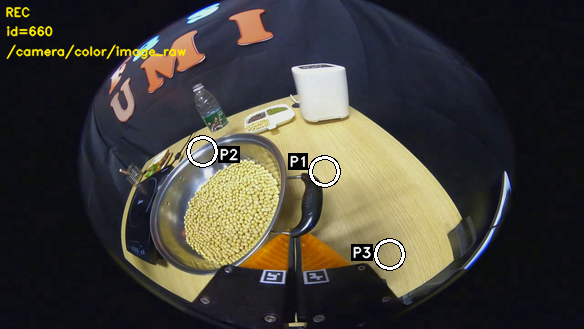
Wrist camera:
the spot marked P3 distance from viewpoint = 4.6 in.
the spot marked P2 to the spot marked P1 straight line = 9.9 in.
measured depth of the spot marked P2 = 10.5 in.
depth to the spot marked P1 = 9.4 in.
